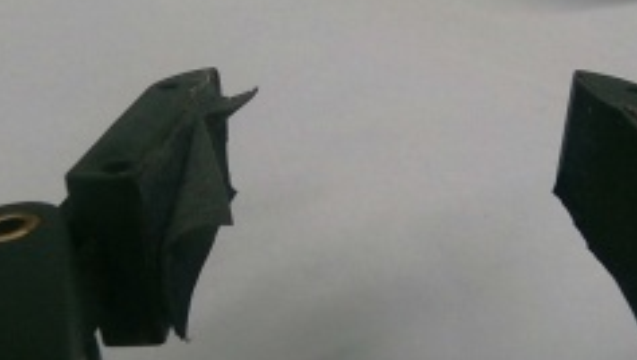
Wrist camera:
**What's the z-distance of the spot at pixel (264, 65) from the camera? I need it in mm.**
190 millimetres.

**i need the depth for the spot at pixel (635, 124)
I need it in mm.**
83 millimetres.

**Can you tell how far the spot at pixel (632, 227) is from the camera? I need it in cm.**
8.5 centimetres.

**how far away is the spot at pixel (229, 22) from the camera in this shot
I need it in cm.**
20.3 centimetres.

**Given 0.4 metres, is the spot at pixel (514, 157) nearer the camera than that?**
Yes.

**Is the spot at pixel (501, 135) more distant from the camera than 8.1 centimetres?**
Yes.

